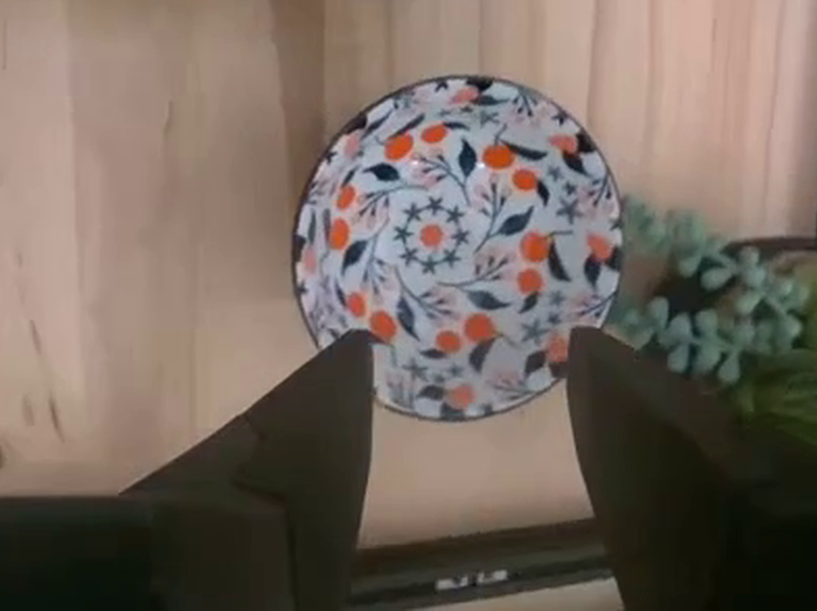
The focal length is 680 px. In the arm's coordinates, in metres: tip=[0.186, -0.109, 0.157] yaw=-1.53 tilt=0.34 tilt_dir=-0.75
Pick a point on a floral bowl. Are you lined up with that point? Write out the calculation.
Floral bowl: pixel (456, 233)
Going straight down, the gripper lands at: (342, 245)
Gap right in the image ≈ 0.049 m
Gap up in the image ≈ 0.002 m
Image right, in the arm's axes = (cos(yaw), sin(yaw)) = (cos(-1.53), sin(-1.53)) = (0.041, -0.999)
Image up, in the arm's axes = (-sin(yaw), cos(yaw)) = (0.999, 0.041)
Move = gap right × image right + gap up × image up = 0.049 × (0.041, -0.999) + 0.002 × (0.999, 0.041) = (0.004, -0.049) m
Goal = tip + move = (0.186, -0.109) + (0.004, -0.049) = (0.190, -0.158) m
Distance to move = √(0.004² + (-0.049)²) = 0.049 m
Lined up (within 0.02 m)? 0.049 ≥ 0.02, so no
